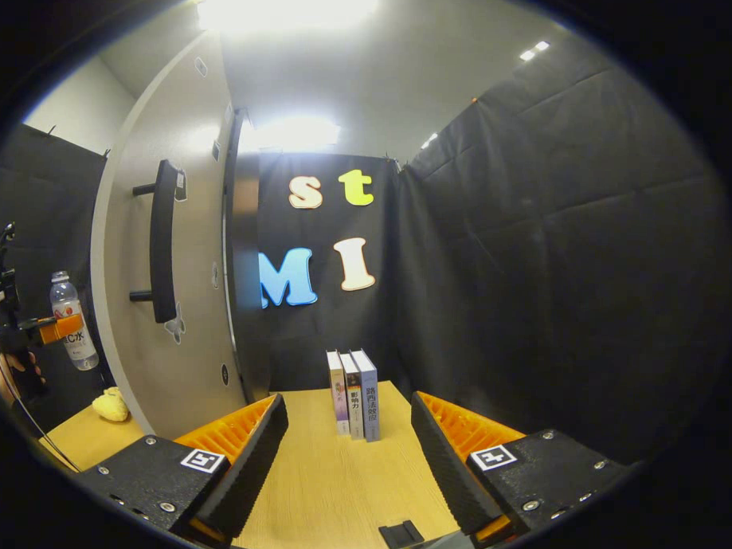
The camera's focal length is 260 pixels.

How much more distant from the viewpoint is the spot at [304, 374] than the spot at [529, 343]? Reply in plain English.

Close to 36.5 cm.

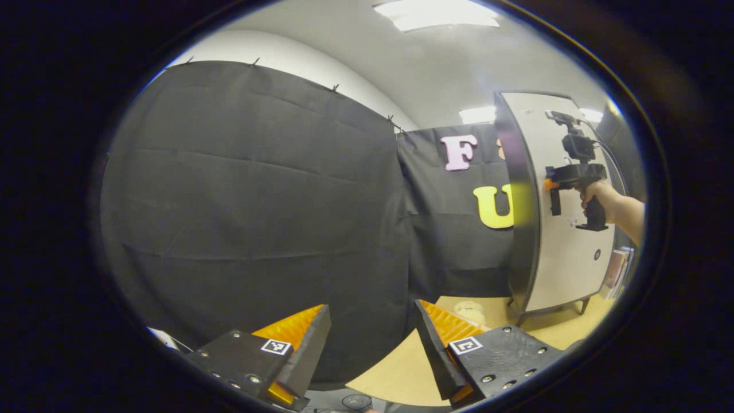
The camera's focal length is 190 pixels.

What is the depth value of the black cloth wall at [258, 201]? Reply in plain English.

Approximately 57.6 cm.

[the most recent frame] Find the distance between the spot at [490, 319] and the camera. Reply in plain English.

It's about 48.6 cm away.

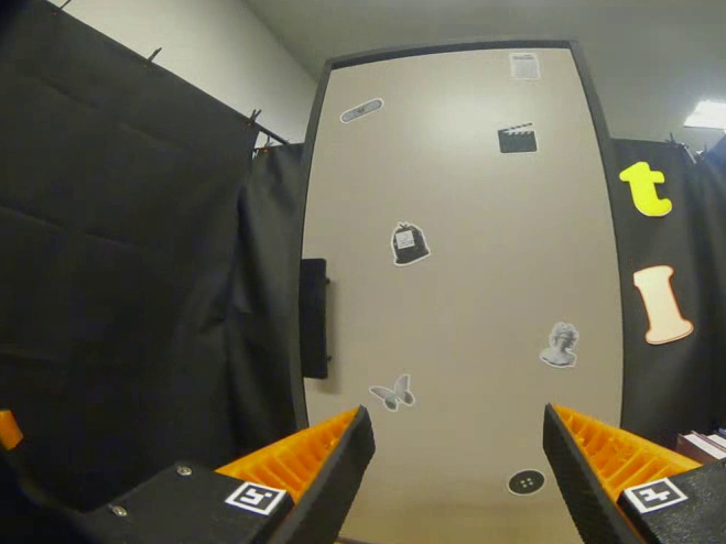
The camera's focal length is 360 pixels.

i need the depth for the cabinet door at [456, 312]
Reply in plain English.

Roughly 36.1 cm.

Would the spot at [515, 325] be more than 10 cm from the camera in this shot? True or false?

True

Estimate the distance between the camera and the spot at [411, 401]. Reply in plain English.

Somewhere near 36.7 cm.

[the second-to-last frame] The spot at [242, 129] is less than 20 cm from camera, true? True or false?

False

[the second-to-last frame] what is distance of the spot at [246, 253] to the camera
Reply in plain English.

About 51.1 cm.

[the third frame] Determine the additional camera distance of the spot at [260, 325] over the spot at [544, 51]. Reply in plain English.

Something like 84.0 cm.

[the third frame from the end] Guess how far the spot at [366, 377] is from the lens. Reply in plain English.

It's about 41.1 cm away.

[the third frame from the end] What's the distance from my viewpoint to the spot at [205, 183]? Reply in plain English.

Roughly 29.0 cm.

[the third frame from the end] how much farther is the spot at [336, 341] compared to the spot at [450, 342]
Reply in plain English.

The spot at [336, 341] is 14.0 cm farther back.

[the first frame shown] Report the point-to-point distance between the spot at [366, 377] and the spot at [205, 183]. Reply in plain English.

43.8 cm

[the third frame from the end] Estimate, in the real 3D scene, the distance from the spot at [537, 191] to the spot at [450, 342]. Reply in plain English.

The distance is about 58.1 cm.

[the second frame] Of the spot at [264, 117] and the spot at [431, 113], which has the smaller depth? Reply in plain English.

Going with the spot at [264, 117].

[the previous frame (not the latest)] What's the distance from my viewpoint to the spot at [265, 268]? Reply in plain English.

The spot at [265, 268] sits about 54.9 cm away.

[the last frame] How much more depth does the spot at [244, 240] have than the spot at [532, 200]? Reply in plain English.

Close to 95.5 cm.

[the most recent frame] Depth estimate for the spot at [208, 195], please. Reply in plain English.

I'd say 127.3 cm.

